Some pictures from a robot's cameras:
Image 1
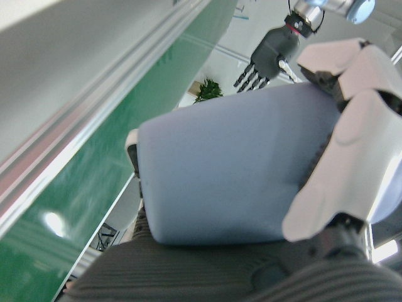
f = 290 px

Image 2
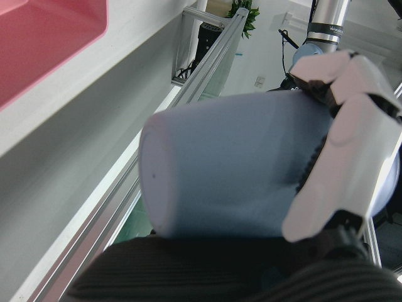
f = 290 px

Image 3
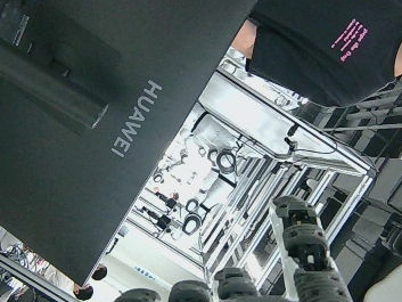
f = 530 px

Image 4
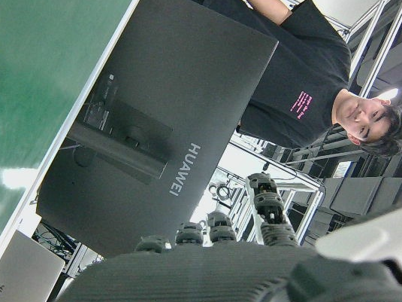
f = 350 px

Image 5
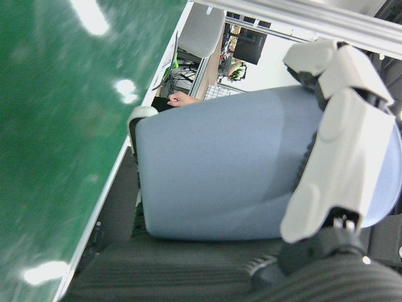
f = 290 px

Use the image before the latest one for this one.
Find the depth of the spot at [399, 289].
6.5 cm.
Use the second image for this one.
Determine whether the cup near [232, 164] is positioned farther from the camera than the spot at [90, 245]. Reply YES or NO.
NO.
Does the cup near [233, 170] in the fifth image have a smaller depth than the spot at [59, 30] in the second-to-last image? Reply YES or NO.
YES.
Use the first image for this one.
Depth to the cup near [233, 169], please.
9.5 cm.
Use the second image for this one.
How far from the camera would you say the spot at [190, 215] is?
9.1 cm.
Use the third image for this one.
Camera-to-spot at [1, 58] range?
56.7 cm.
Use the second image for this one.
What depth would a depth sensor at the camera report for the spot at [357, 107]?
7.9 cm.
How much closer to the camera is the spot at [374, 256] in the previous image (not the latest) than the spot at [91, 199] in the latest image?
19.2 cm.
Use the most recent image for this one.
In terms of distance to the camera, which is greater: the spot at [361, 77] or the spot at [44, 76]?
The spot at [44, 76].
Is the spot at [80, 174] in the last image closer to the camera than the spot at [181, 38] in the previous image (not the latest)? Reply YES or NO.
YES.
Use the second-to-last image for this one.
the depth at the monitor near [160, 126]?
62.5 cm.
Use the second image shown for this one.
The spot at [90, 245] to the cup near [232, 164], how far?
27.6 cm.
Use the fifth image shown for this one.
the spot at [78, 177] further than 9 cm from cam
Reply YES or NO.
YES.
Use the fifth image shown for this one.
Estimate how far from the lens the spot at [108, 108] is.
24.0 cm.
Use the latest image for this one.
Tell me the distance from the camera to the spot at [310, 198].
7.6 cm.
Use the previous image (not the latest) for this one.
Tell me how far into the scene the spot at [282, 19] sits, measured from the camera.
133.2 cm.
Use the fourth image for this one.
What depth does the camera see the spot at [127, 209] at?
67.3 cm.
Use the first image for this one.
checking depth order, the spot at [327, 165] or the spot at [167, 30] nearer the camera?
The spot at [327, 165].
